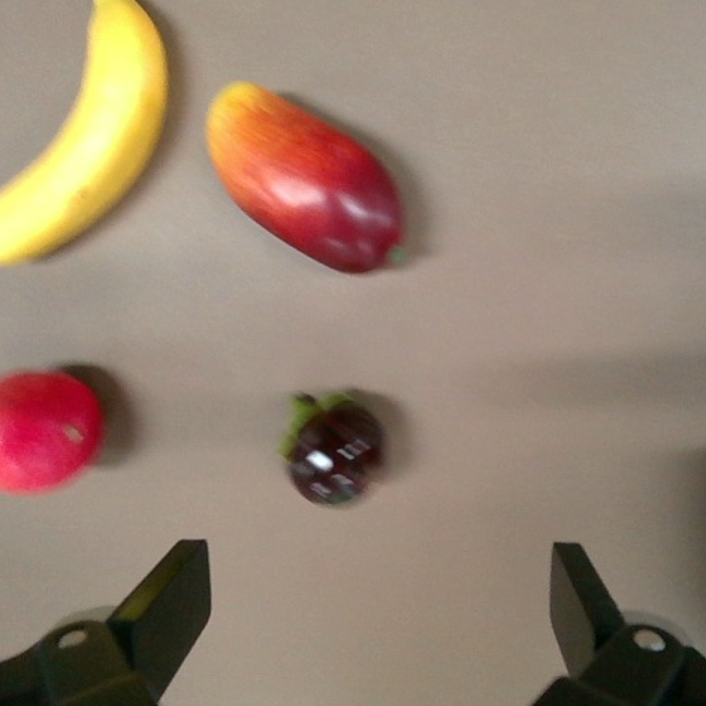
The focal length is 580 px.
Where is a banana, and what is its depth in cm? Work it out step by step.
Location: (100, 151)
Edges: (17, 261), (149, 18)
Apparent span = √((149 − 17)² + (261 − 18)²) = 277 px
Physical span ≈ 16.4 cm
Distance from the camera = focal length × physical span ÷ apparent span = 580 × 16.4 ÷ 277 = 34.3 cm
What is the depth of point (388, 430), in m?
0.368
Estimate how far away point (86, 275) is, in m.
0.374
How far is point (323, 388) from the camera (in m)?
0.367
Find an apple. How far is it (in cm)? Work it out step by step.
Location: (27, 433)
Edges: (26, 371), (26, 491)
Apparent span = 491 − 371 = 120 px
Physical span ≈ 7.3 cm
Distance from the camera = focal length × physical span ÷ apparent span = 580 × 7.3 ÷ 120 = 35.3 cm
